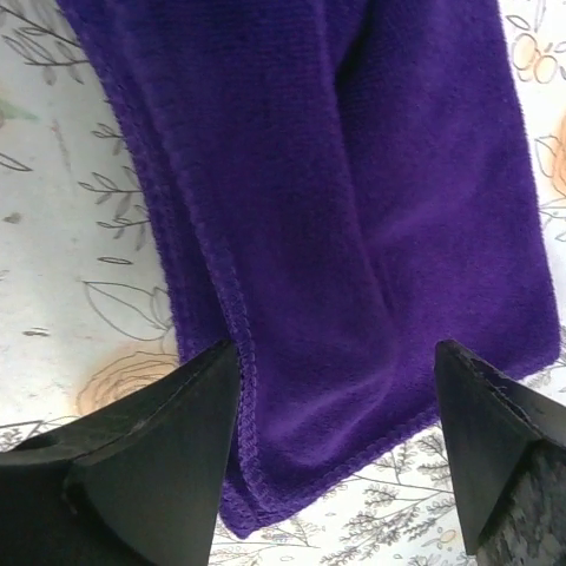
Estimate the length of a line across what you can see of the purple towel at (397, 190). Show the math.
True size ≈ 11.1 cm
Edge pixels: (164, 264), (527, 150)
Size in pixels = √((527 - 164)² + (264 - 150)²) = 380 px
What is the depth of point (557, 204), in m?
0.181
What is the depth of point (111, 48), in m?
0.105
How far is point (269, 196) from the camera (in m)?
0.125
